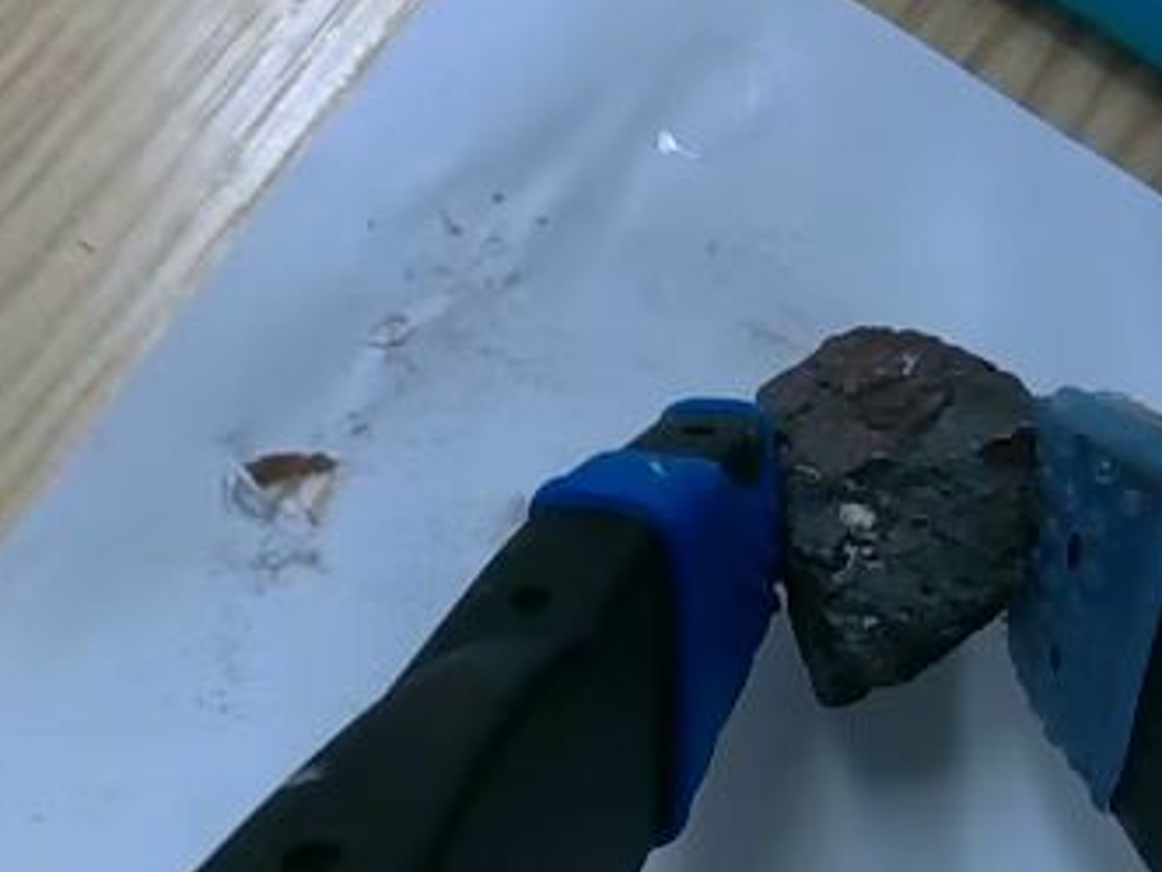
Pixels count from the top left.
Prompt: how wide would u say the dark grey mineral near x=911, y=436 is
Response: My estimate is 2.4 cm.

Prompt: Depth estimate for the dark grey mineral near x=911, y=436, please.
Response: Its depth is about 12.9 cm.

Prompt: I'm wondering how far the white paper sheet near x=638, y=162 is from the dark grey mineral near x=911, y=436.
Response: They're about 3.8 cm apart.

